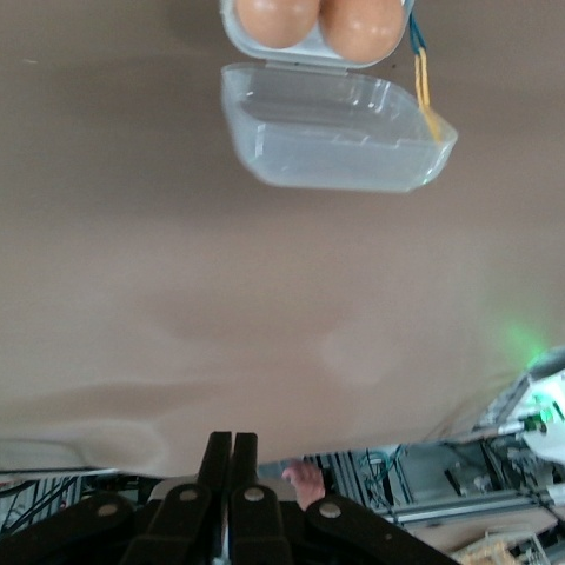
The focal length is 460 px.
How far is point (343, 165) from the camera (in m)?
0.243
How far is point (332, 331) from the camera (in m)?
0.517
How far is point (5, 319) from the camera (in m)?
0.418
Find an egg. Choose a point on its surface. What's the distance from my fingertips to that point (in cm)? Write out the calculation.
Where the fingertips would meet: at (234, 460), depth: about 16.4 cm
Egg: at (278, 24), depth: about 22.4 cm
Ahead = object depth - fingertip depth = 22.4 - 16.4 = 6.0 cm
Right of the fingertips: about 1.8 cm
Down from the fingertips: about -19.3 cm
Total distance = sqrt(ahead^2 + right^2 + down^2) = sqrt(6.0^2 + 1.8^2 + (-19.3)^2) = 20.3 cm
